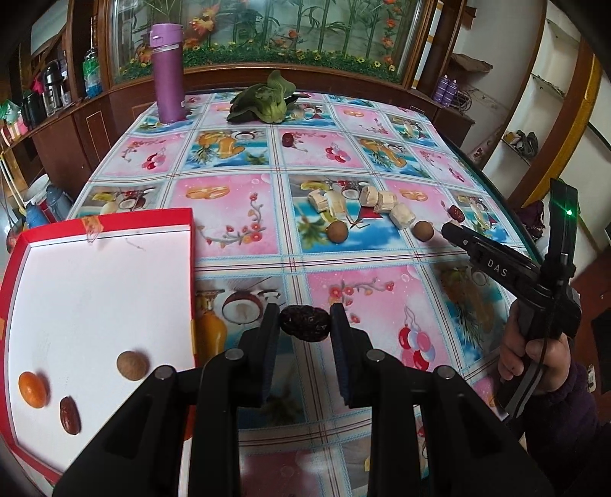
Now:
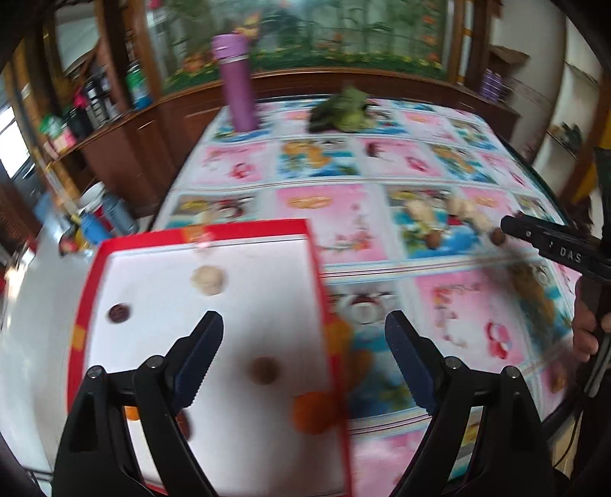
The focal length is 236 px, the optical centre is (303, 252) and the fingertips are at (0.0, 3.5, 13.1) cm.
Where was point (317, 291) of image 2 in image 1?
[190, 286]
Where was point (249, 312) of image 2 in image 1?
[127, 306]
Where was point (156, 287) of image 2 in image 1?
[57, 278]
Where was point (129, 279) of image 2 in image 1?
[38, 270]
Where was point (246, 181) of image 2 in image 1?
[154, 172]
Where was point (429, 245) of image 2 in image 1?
[331, 238]
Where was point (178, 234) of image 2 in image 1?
[79, 225]
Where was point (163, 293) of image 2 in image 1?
[62, 285]
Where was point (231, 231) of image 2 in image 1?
[121, 222]
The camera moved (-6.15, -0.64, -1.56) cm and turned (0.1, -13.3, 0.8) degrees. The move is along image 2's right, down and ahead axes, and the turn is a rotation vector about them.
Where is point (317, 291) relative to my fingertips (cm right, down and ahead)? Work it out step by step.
Same point in image 1: (190, 286)
Lens distortion: too large to triangulate
Estimated depth ≈ 21.0 cm
Right of the camera = (x − centre x) × depth / focal length = (317 − 303) × 21.0 / 236 = 1.2 cm
Down from the camera = (y − centre y) × depth / focal length = (291 − 252) × 21.0 / 236 = 3.5 cm
From the fingertips = (right, down, depth) − fingertips = (1.2, 3.5, 21.0) − (0.0, 3.5, 13.1) = (1.2, 0.0, 7.9) cm
Between the fingers? no
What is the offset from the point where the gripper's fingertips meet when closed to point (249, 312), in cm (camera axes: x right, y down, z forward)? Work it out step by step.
Same point in image 1: (127, 306)
Lens distortion: too large to triangulate
Estimated depth ≈ 20.3 cm
Right of the camera ≈ -4.8 cm
Down from the camera ≈ 5.4 cm
From the fingertips = (right, down, depth) − fingertips = (-4.8, 5.4, 20.3) − (0.0, 3.5, 13.1) = (-4.8, 1.9, 7.2) cm
Between the fingers? no
